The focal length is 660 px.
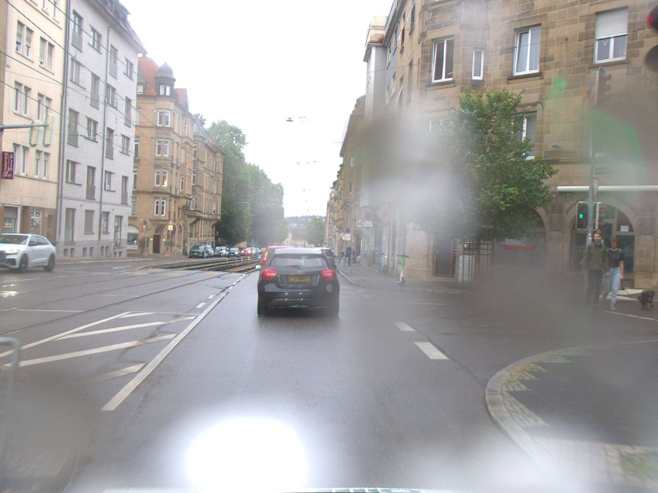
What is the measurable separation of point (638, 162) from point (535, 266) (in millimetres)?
5682

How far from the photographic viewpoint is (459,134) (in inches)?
901

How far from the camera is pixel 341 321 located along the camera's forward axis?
13.3 metres

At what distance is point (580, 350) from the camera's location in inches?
354

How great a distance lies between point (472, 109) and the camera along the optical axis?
23.7m

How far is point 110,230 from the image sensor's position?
2330 inches

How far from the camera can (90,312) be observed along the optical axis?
13.9 metres

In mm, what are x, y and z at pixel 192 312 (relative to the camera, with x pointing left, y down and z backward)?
(2924, 1361, -14293)

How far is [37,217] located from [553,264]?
33.7 m

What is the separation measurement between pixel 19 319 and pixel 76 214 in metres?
41.2

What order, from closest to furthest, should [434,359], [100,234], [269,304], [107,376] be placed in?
1. [107,376]
2. [434,359]
3. [269,304]
4. [100,234]

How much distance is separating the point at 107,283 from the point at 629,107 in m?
20.0

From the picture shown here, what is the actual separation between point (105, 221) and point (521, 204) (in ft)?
143

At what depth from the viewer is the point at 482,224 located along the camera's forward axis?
885 inches

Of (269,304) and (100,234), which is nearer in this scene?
(269,304)

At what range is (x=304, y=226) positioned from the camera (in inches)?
541

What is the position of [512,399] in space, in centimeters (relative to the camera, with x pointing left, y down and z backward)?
(-175, 139, -631)

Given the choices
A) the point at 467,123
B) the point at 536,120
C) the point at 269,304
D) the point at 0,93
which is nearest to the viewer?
the point at 269,304

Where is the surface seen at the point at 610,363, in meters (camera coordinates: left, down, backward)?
(-3.39, 1.35, -7.98)

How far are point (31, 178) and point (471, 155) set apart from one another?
101 ft

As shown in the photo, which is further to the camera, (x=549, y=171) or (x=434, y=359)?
(x=549, y=171)

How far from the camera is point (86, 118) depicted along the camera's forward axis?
51.9 m

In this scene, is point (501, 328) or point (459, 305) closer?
point (501, 328)
